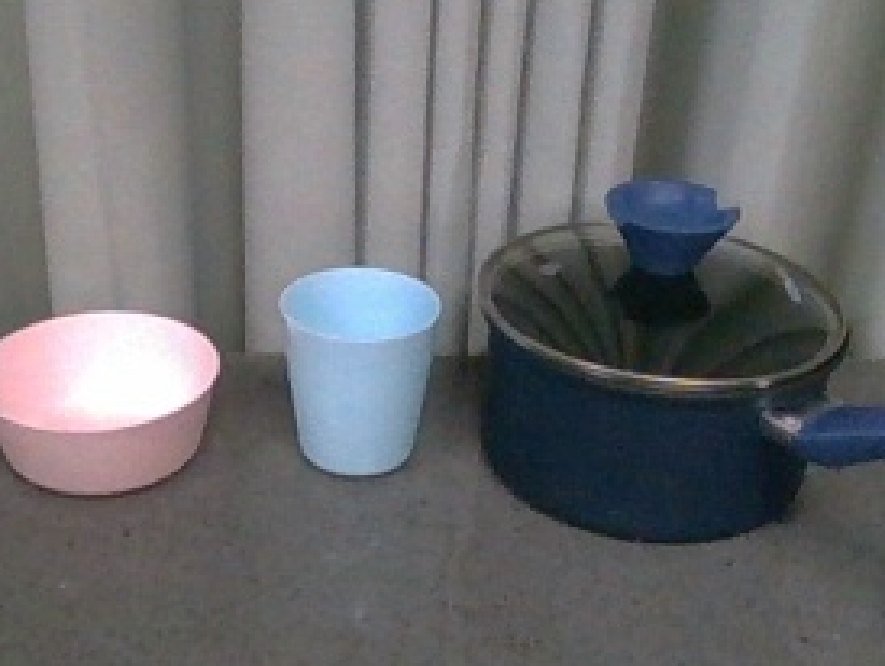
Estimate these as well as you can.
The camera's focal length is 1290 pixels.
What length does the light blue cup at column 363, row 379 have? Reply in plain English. The estimate for the length of the light blue cup at column 363, row 379 is 4.0 inches.
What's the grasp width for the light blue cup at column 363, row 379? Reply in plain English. A gripper closing on the light blue cup at column 363, row 379 needs an opening of about 2.5 inches.
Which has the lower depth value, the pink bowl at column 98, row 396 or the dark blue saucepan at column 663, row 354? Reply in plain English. Comparing the pink bowl at column 98, row 396 with the dark blue saucepan at column 663, row 354, the nearer to the camera is the dark blue saucepan.
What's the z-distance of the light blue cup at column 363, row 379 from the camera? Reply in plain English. From the viewpoint of this photo, the light blue cup at column 363, row 379 is 23.0 inches away.
